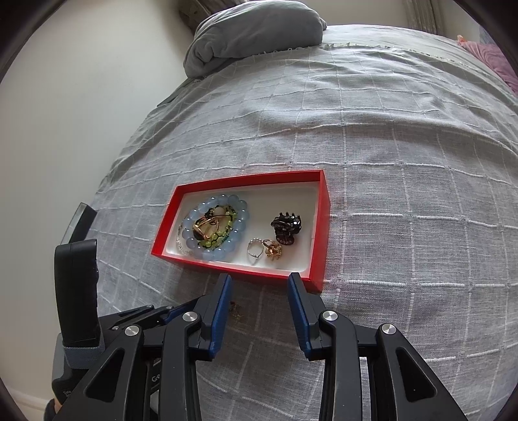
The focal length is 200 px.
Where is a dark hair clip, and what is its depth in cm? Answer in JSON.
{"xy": [287, 225], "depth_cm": 15.6}
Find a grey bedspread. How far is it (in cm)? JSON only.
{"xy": [409, 126], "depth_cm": 18.8}
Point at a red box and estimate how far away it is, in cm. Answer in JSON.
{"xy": [299, 192], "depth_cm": 17.3}
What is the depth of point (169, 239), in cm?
22.0
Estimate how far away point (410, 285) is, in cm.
13.6
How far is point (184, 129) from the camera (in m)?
0.445
